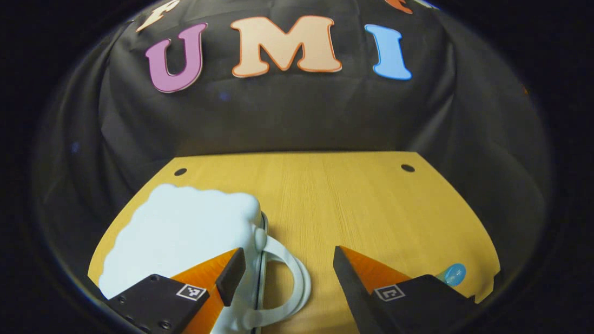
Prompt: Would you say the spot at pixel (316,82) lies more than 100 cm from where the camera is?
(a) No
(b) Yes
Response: a

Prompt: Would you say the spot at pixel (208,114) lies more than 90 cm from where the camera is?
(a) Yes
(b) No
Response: b

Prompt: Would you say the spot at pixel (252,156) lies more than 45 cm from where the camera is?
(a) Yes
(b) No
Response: a

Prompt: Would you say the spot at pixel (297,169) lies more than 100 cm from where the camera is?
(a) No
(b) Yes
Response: a

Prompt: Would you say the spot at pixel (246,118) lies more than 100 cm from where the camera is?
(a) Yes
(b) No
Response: b

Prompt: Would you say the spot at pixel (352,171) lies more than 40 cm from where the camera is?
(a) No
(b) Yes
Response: b

